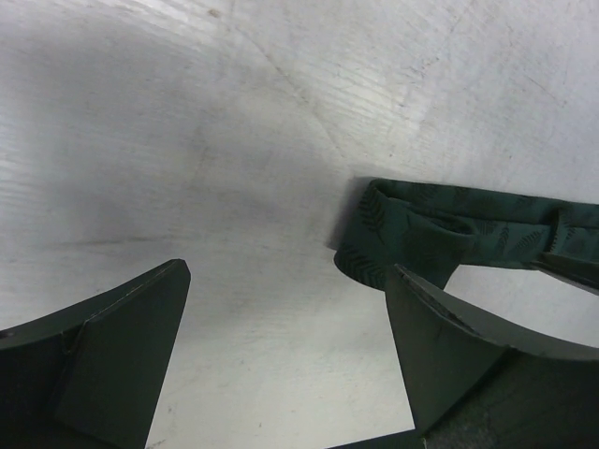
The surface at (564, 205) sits 11.5 inches from the camera.
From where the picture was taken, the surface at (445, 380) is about 3.5 inches away.
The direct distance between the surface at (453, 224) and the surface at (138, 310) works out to 7.7 inches.
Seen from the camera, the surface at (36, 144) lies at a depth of 5.1 inches.
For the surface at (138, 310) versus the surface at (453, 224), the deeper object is the surface at (453, 224).
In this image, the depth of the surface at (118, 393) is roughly 3.7 inches.
